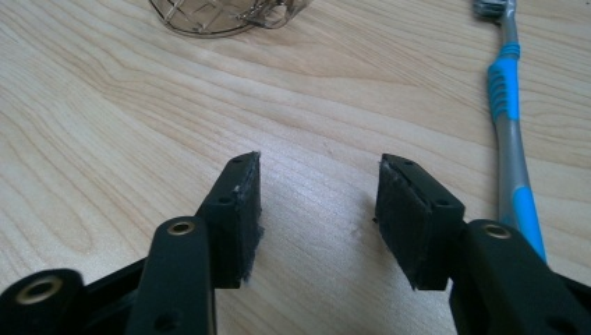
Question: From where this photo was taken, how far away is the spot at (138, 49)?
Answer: About 15.3 cm from the camera.

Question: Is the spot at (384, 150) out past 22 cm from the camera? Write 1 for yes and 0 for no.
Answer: 0

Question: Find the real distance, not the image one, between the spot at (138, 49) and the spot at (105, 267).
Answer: About 10.9 cm apart.

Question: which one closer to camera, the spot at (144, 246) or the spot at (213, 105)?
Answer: The closer one is the spot at (144, 246).

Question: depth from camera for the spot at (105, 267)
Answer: 9.9 cm.

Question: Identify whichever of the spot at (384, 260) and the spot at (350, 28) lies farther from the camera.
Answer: The spot at (350, 28) is the farther one.

